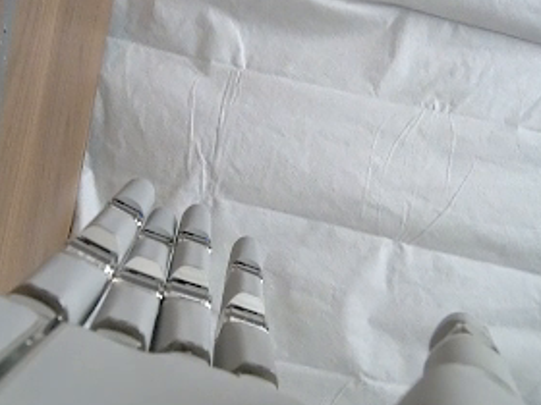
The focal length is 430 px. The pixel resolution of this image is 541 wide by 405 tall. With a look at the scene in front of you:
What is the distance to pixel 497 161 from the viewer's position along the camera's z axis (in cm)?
66.7

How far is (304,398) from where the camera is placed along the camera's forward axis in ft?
2.143

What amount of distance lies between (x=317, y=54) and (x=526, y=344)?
0.538 metres

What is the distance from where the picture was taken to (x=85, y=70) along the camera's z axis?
56.5 cm

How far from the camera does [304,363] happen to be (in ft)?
2.137

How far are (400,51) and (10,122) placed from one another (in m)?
0.520

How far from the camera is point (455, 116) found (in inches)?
26.21

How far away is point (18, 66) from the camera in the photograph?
0.391 m

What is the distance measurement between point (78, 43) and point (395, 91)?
1.423ft

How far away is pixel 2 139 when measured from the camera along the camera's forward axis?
1.267ft

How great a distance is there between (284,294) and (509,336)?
37.1cm

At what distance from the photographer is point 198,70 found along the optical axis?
2.102 ft

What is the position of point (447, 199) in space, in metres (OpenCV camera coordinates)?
(0.268, -0.001, 0.662)

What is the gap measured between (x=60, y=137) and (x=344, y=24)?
41.1 cm

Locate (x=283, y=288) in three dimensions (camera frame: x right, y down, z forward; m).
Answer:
(0.019, 0.125, 0.651)

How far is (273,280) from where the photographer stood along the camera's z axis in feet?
2.132

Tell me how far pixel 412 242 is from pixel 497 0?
0.330 meters

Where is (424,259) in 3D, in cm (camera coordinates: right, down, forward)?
(23.9, 8.5, 66.9)
